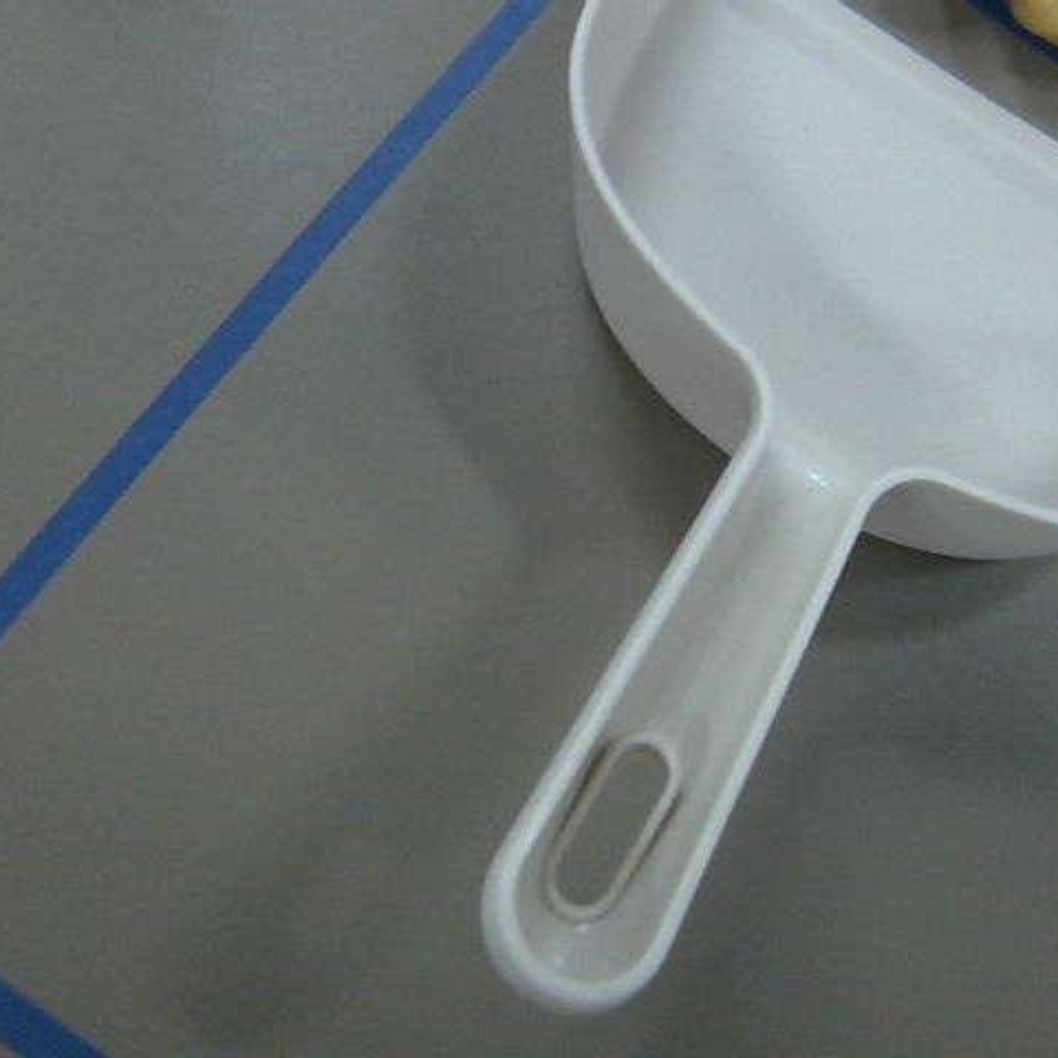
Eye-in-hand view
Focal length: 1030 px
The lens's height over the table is 26.3 cm.
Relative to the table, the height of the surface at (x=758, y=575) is 4.6 cm.
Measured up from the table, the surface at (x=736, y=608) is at 4.6 cm.
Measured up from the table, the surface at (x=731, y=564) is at 4.5 cm.
